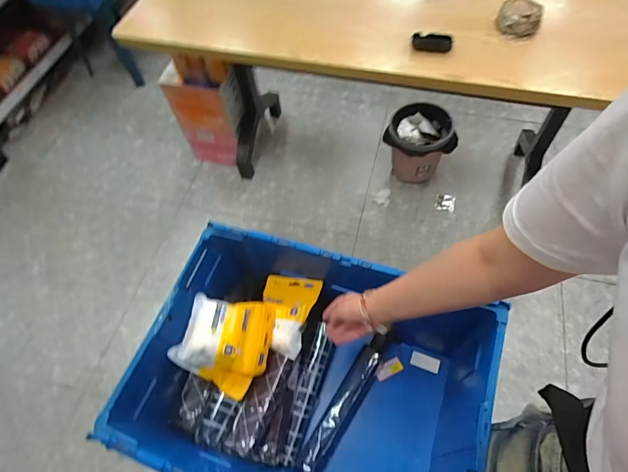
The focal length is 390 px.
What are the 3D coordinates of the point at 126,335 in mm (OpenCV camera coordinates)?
(-655, 348, 1419)

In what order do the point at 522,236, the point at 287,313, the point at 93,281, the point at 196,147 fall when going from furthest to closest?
the point at 196,147 > the point at 93,281 > the point at 287,313 > the point at 522,236

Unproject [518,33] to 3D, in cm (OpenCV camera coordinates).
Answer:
(54.6, -54.0, 101.4)

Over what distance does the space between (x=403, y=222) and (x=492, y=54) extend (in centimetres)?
74.4

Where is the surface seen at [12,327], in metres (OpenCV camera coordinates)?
(-1.069, 0.327, 1.459)

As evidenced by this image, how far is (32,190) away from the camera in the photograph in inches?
66.32

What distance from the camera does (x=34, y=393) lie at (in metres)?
1.41

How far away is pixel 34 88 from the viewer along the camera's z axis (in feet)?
6.04

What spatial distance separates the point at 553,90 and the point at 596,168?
90.4 centimetres

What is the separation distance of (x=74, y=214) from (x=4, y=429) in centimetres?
80.4

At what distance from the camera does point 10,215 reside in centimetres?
164.3

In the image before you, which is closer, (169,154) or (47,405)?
(47,405)

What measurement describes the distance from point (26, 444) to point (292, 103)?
5.490 ft

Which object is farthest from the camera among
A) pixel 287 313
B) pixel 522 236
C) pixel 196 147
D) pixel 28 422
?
pixel 196 147

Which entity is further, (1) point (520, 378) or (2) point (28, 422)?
(2) point (28, 422)

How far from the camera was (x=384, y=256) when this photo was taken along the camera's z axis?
1.54 metres

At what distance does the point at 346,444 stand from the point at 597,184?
780mm

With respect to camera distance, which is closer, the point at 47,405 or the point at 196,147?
the point at 47,405

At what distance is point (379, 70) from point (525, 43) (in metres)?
0.41

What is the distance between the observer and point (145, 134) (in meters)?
1.82

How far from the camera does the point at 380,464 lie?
817 mm

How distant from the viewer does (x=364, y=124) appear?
188.8cm

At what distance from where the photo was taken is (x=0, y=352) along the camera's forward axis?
4.700ft
